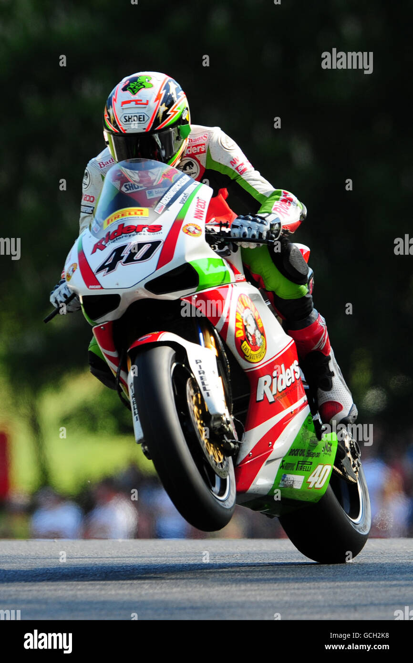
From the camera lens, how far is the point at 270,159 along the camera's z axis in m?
22.3

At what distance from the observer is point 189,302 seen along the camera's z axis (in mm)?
8047

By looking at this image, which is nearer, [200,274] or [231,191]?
[200,274]

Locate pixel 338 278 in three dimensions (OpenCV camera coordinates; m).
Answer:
(1.31, -0.52, 22.09)

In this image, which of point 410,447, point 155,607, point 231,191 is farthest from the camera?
point 410,447

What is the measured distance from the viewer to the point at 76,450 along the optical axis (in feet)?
78.9

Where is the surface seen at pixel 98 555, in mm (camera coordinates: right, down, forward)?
(-568, 1174, 11648)

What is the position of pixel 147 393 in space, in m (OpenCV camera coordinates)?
(-0.20, 0.21, 7.40)

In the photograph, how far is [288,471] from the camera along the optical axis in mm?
9008

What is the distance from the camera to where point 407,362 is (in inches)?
857

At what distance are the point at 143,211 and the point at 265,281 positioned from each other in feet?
4.20

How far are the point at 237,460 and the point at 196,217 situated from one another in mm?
984

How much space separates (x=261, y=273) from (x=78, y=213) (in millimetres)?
13888

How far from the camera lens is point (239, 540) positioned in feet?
50.1

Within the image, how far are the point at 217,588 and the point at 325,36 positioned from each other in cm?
1571

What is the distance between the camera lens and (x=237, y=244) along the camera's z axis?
8984 mm

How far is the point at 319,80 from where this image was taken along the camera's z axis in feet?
75.1

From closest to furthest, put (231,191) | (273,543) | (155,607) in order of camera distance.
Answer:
(155,607), (231,191), (273,543)

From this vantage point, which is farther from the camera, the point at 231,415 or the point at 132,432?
the point at 132,432

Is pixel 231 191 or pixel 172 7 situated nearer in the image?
pixel 231 191

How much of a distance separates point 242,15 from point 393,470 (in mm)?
6140

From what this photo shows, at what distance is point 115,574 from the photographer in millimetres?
9227
